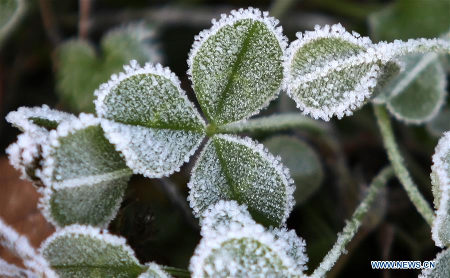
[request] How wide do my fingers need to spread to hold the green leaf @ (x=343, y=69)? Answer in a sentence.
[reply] The green leaf @ (x=343, y=69) is approximately 0.010 m in width.
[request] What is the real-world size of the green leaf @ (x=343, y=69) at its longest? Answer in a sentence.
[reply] From one end to the other, the green leaf @ (x=343, y=69) is roughly 0.018 m.
